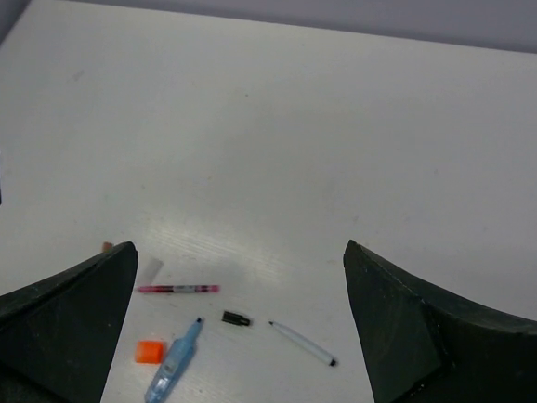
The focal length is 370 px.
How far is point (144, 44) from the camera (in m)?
0.673
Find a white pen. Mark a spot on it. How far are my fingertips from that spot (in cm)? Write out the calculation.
Where the fingertips would meet: pixel (238, 251), depth ≈ 14.9 cm
White pen: pixel (305, 343), depth ≈ 42.6 cm
Ahead = object depth − fingertip depth = 42.6 − 14.9 = 27.7 cm
Right of the fingertips ≈ 6.9 cm
Down from the fingertips ≈ 14.2 cm
Straight-line distance = √(ahead² + right² + down²) = √(27.7² + 6.9² + 14.2²) = 31.9 cm
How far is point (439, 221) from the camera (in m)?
0.441
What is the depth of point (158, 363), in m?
0.461
